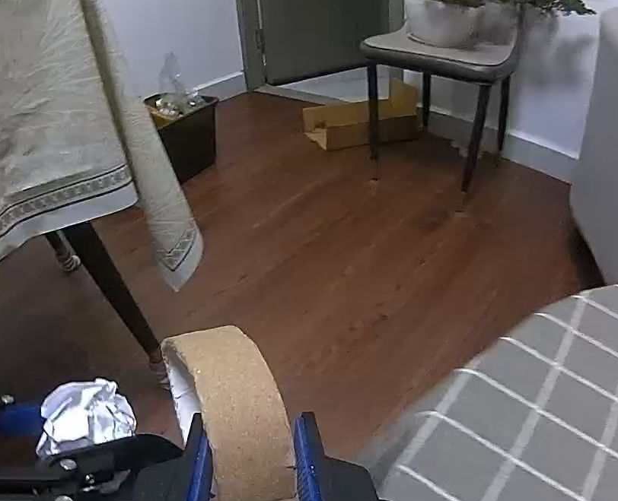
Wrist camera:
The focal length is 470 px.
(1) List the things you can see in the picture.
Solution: There is a gripper holding a cardboard-coloured ring, a crumpled white ball, a table with a patterned cloth, a dark bin, an open cardboard box, a chair with a potted plant on it, a door and a grey checked fabric.
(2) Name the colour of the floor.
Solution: Reddish brown
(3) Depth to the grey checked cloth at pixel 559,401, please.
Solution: 200 millimetres
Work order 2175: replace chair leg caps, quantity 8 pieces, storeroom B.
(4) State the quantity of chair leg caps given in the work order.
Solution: The work order gives a quantity of 8 pieces.
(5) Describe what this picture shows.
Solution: A gripper holds a brown ring in a room with a wooden floor, with a cloth-covered table on the left and a potted plant standing on a chair near a door.
